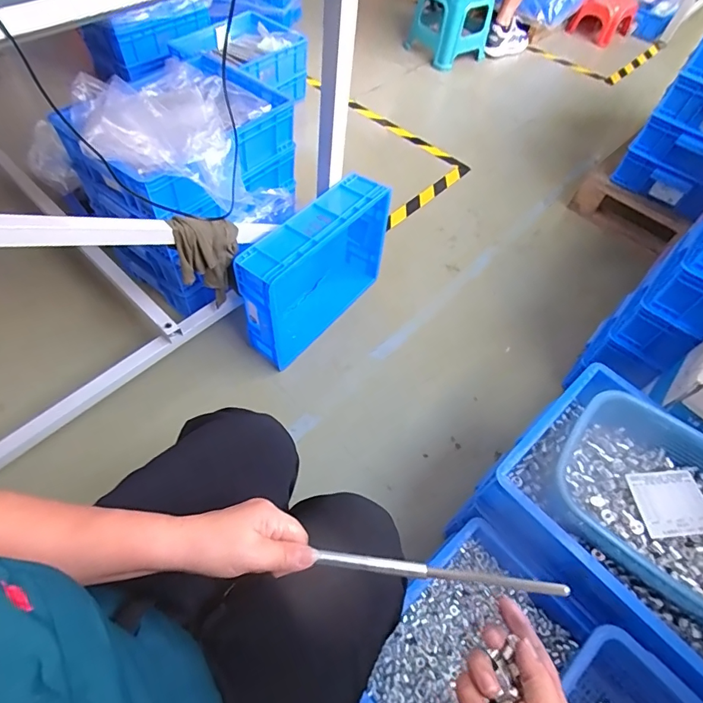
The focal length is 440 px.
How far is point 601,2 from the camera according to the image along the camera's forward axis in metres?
2.173

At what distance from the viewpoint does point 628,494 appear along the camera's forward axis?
0.679m

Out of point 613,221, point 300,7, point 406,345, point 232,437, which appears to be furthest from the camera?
point 300,7

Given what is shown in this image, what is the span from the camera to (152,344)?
2.976 ft

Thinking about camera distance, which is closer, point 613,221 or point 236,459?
point 236,459

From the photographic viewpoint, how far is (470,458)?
979mm

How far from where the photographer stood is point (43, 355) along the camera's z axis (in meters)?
1.240

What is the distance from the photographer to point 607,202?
148.6cm

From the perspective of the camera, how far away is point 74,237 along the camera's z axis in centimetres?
61.1

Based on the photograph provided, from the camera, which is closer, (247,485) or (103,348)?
(247,485)

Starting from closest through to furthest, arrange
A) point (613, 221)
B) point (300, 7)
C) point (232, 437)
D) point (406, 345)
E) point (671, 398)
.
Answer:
point (232, 437) → point (671, 398) → point (406, 345) → point (613, 221) → point (300, 7)

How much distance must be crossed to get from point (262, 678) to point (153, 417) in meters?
0.728

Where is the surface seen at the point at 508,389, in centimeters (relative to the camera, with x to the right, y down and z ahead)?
(38.1, 9.3, 109.7)

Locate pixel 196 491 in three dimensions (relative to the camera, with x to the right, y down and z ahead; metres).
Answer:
(-0.161, 0.146, 0.450)

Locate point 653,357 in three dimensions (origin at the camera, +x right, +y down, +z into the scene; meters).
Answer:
(0.600, 0.012, 0.910)

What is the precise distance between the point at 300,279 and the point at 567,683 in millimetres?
947

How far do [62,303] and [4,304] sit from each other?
5.57 inches

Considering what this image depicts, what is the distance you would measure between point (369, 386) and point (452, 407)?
0.201 m

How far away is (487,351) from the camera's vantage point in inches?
45.99

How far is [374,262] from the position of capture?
1192mm

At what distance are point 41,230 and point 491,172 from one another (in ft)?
4.576

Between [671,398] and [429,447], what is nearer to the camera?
[671,398]

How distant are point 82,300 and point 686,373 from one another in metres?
1.422
